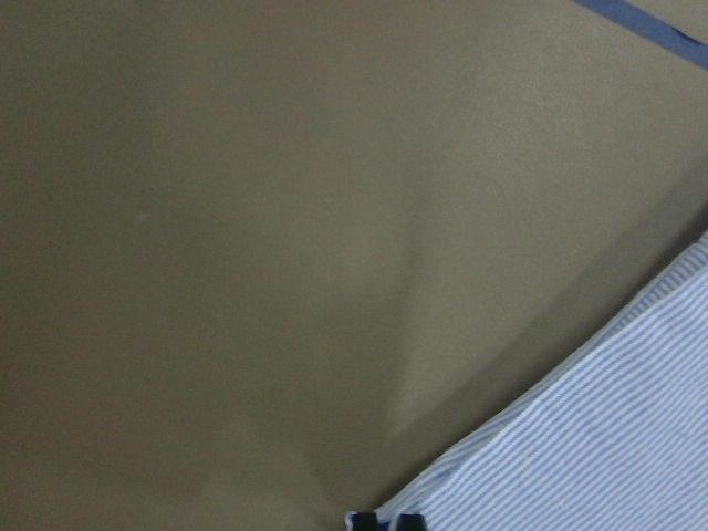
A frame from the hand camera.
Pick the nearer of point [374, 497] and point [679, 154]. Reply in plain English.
Point [374, 497] and point [679, 154] differ in depth, and the closer of them is point [374, 497].

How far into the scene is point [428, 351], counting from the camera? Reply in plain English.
The distance between the camera and point [428, 351] comes out to 6.9 inches.

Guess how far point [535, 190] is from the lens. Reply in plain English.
Point [535, 190] appears at a camera distance of 7.3 inches.

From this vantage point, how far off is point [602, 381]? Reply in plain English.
The camera sees point [602, 381] at a depth of 6.8 inches.

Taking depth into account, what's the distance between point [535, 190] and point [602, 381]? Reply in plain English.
In the real scene, point [535, 190] and point [602, 381] are separated by 2.7 inches, point to point.

